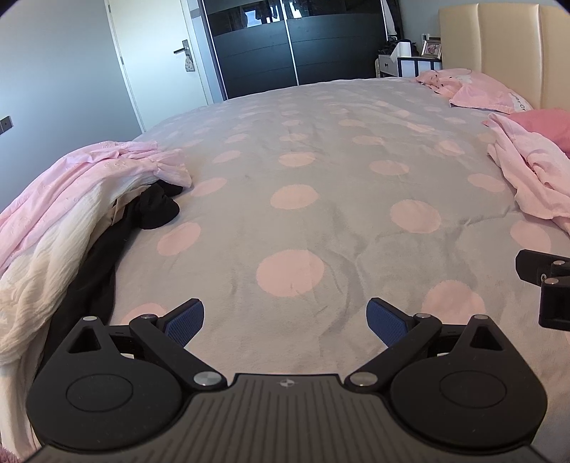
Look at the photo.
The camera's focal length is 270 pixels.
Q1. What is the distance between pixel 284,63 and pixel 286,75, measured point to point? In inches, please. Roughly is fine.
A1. 5 in

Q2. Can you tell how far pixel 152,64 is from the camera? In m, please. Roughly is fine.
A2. Close to 1.90 m.

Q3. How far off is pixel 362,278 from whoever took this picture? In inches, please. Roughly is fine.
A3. About 10 in from the camera.

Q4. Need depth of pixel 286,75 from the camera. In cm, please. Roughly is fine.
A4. I'd say 209 cm.

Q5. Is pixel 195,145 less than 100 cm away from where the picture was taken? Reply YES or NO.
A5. YES

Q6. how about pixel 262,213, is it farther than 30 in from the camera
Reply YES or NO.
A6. NO

